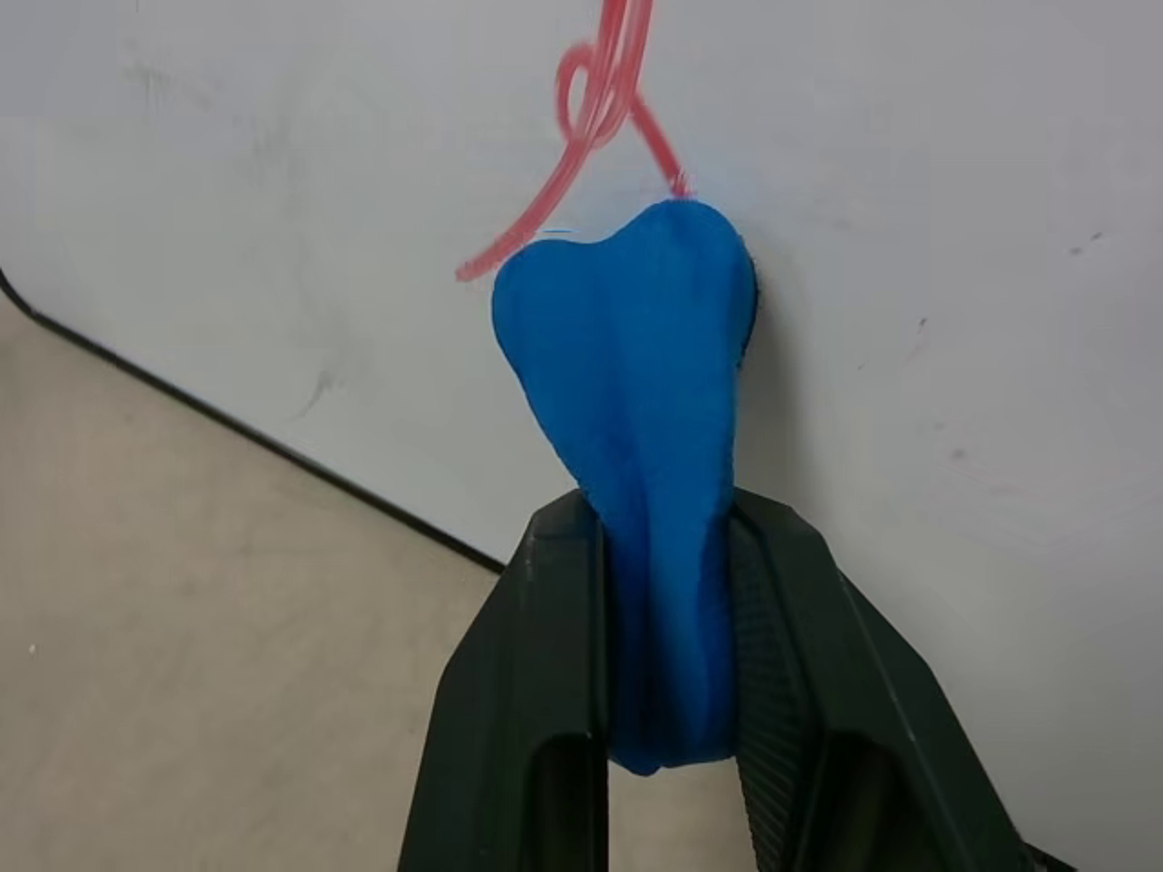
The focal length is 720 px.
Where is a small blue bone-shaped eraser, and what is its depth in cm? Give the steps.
Position in the image: (624, 331)
Opposite edges: (607, 238), (735, 708)
Span in pixels = √((735 − 607)² + (708 − 238)²) = 487 px
Actual span ≈ 5.9 cm
Depth = focal length × actual span ÷ span in pixels = 720 × 5.9 ÷ 487 = 8.7 cm
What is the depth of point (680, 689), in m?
0.078
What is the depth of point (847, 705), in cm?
6.1
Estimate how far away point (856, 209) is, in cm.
9.0
